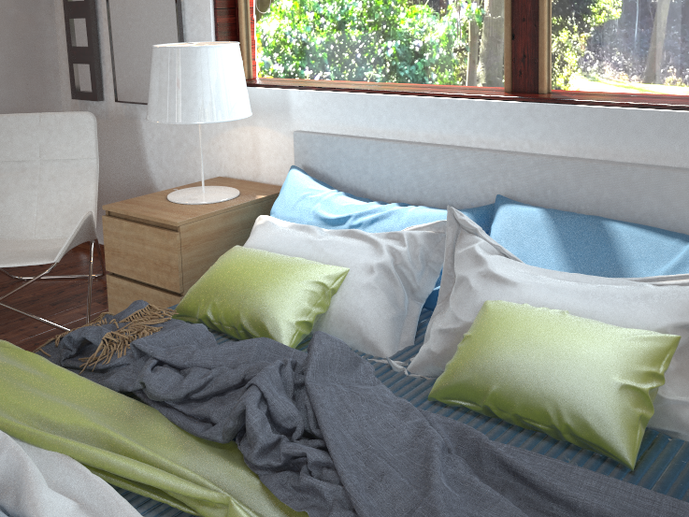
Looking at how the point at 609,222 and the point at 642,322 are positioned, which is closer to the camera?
the point at 642,322

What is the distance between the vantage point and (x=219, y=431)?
66.7 inches

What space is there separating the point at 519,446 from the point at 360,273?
71 cm

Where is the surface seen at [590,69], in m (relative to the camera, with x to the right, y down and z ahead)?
(0.78, -0.59, 2.55)

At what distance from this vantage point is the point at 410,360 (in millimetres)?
2228

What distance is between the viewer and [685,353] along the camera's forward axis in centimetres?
194

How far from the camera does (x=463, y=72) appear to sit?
282 cm

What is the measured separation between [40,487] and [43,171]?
2276 mm

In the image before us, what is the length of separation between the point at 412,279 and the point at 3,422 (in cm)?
114

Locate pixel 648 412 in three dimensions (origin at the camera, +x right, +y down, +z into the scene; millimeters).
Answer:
(616, 305, 1769)

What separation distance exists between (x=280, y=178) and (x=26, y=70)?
161 centimetres

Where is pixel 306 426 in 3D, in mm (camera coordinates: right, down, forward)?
(-76, 321, 1672)

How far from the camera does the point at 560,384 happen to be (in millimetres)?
1794

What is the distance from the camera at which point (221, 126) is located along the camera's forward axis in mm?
3442

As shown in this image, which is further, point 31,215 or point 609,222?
point 31,215

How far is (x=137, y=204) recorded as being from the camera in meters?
3.04

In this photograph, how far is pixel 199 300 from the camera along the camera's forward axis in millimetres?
2425

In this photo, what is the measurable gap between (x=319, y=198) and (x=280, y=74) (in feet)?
2.51

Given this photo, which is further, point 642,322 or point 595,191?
point 595,191

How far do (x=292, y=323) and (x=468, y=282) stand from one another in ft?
1.59

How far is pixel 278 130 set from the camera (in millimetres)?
3244

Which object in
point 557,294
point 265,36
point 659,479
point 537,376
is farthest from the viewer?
point 265,36

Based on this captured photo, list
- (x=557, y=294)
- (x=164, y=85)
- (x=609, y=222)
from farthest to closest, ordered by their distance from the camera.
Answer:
1. (x=164, y=85)
2. (x=609, y=222)
3. (x=557, y=294)
